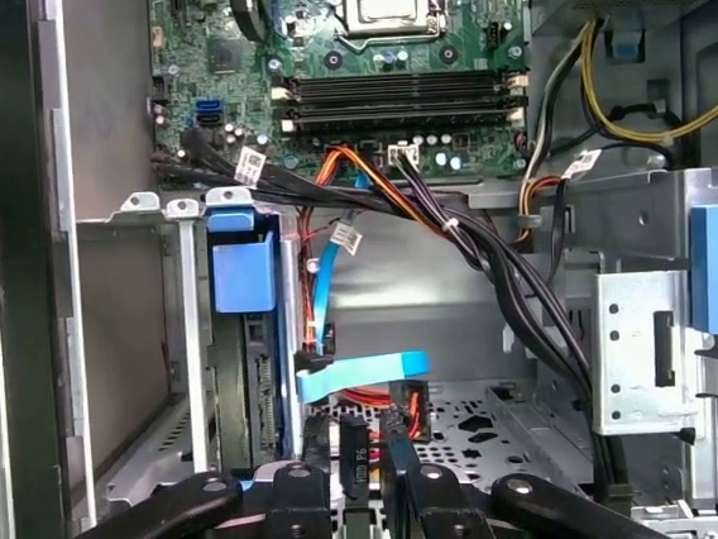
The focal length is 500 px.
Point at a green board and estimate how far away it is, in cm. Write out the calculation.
Position in the image: (204, 58)
Endpoints: (153, 56), (523, 56)
Span in the image = 523 − 153 = 370 px
Actual span ≈ 24.2 cm
Distance from the camera = focal length × actual span ÷ span in the image = 500 × 24.2 ÷ 370 = 32.7 cm
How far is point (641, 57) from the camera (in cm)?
33.2
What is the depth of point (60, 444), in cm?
17.9
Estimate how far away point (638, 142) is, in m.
0.284
